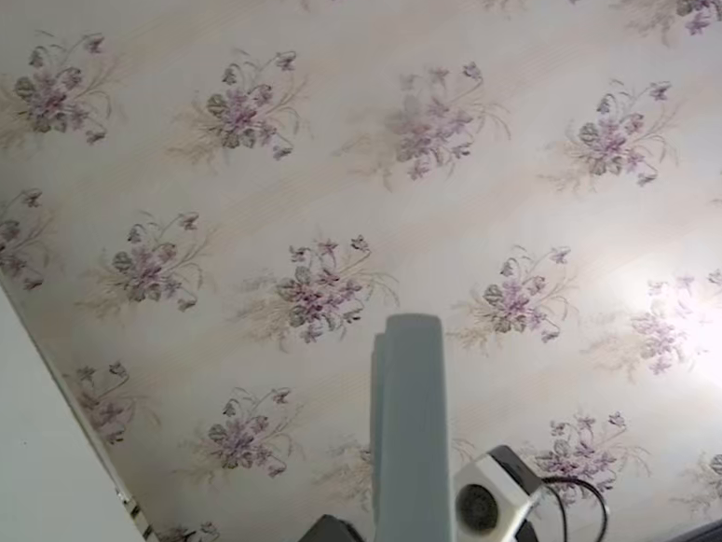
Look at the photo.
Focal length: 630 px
As for the spot at (427,473) and the spot at (136,67), the farther away is the spot at (136,67).
The range from the camera to the spot at (133,85) is 75.2 cm.
The camera is separated from the spot at (717,282) by 74.9 cm.
From where the picture was taken, the spot at (328,249) is about 77.8 cm away.
The distance between the lens and the spot at (74,334) is 81.4 cm.
A straight line from the spot at (133,85) to the spot at (74,334) would be 29.5 cm long.
The z-distance from the camera to the spot at (656,479) is 79.8 cm.
